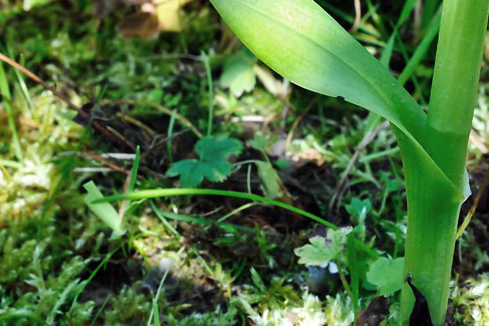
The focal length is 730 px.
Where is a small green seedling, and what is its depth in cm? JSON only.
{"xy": [207, 161], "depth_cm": 19.4}
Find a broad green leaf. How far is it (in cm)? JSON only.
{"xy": [247, 9], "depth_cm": 13.8}
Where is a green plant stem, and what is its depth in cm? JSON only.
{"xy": [462, 40], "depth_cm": 14.3}
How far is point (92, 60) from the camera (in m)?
0.255
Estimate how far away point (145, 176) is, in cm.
20.5
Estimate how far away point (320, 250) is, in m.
0.175
